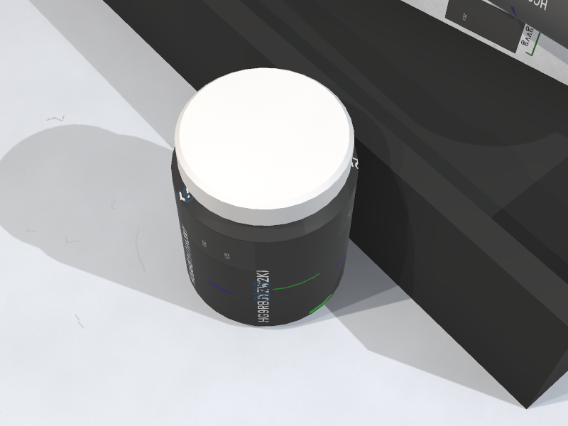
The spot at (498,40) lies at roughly forty-eight centimetres from the camera.
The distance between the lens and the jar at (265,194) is thirty-two centimetres.
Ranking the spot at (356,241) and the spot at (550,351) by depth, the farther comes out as the spot at (356,241).
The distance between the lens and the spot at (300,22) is fifty centimetres.
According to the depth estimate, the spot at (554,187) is forty-four centimetres from the camera.
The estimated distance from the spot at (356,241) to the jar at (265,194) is eleven centimetres.
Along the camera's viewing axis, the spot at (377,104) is forty-seven centimetres out.
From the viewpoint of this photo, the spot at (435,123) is forty-six centimetres away.
